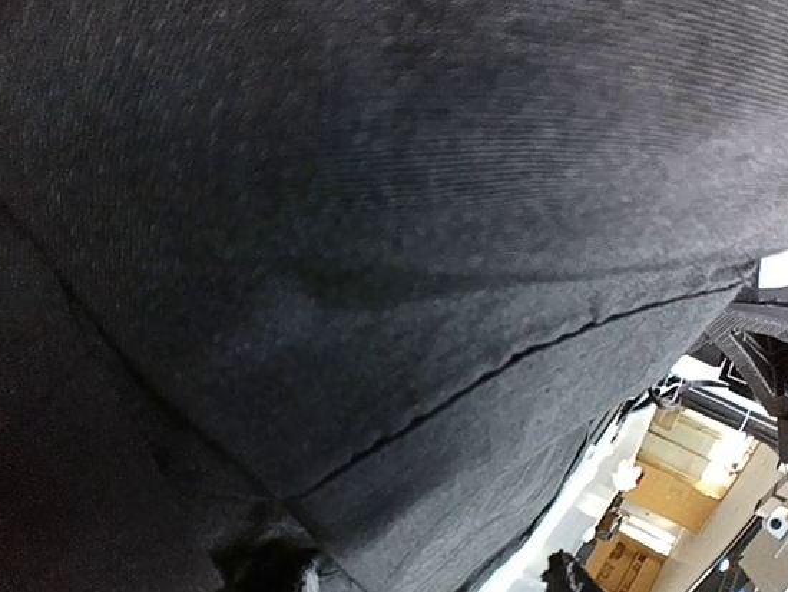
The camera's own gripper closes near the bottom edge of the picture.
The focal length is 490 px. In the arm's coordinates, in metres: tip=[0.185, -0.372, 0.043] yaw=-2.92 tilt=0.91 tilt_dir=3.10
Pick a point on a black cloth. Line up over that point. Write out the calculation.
Black cloth: at (313, 303)
Going straight down, the gripper lands at: (378, 541)
Offset right in the image ≈ -0.004 m
Offset up in the image ≈ 0.067 m
Image right, in the arm's axes = (cos(yaw), sin(yaw)) = (cos(-2.92), sin(-2.92)) = (-0.976, -0.220)
Image up, in the arm's axes = (-sin(yaw), cos(yaw)) = (0.220, -0.976)
Move = offset right × image right + offset up × image up = -0.004 × (-0.976, -0.220) + 0.067 × (0.220, -0.976) = (0.019, -0.065) m
New position = tip + move = (0.185, -0.372) + (0.019, -0.065) = (0.204, -0.437) m
Distance to move = √(0.019² + (-0.065)²) = 0.068 m
Lined up to begin with (within 0.02 m)? 0.068 ≥ 0.02, so no
